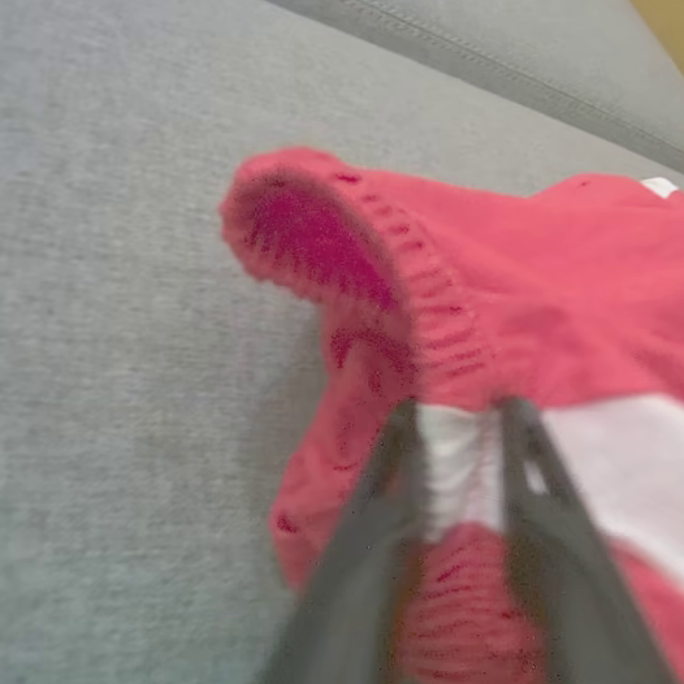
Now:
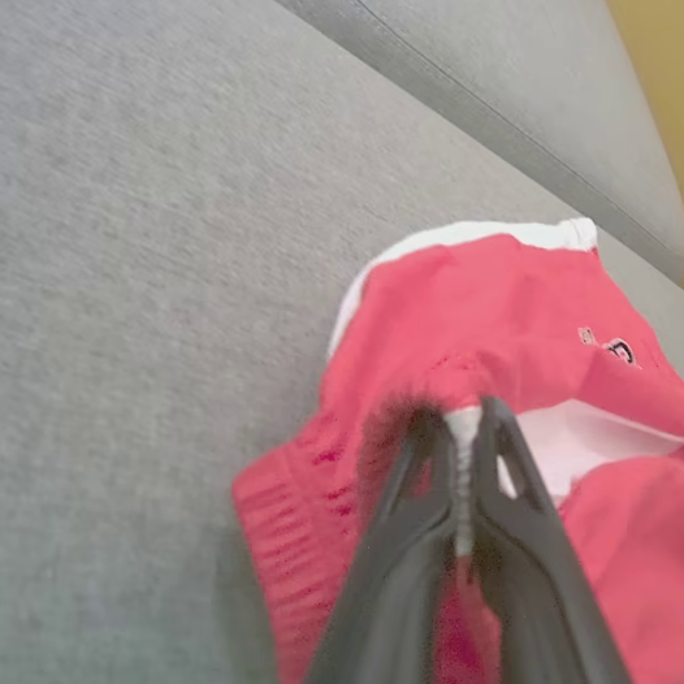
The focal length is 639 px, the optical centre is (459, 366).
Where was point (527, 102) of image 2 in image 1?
[504, 33]
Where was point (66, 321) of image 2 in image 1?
out of view
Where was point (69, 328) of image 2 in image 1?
out of view
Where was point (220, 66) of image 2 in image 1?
[94, 23]
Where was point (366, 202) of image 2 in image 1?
[306, 141]
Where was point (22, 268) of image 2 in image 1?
out of view
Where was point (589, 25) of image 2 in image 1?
out of view
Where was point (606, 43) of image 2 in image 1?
out of view
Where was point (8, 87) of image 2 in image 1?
out of view
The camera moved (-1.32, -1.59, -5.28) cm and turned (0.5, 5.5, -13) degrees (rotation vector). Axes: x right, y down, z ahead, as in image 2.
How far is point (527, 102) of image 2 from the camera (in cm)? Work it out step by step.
Match in image 1: (504, 33)
Lens distortion: small
Without the rotation = (504, 33) rotated by (-0.5, -5.5, 13) degrees = (515, 54)
Disparity in y = 54 - 102 = -48 px
Pixels from centre = 54 - 366 = -312 px
Depth = (focal length * move down - pixels from centre * move ahead) / disparity = (639 * (-1.59) - (-312) * (-5.28)) / (-48) = (-1016.01 - 1647.36) / (-48) = -2663.37 / (-48) = 55.5 cm
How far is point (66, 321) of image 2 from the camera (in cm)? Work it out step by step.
Match in image 1: out of view, so can't triangulate
Estimated depth ≈ 14.5 cm
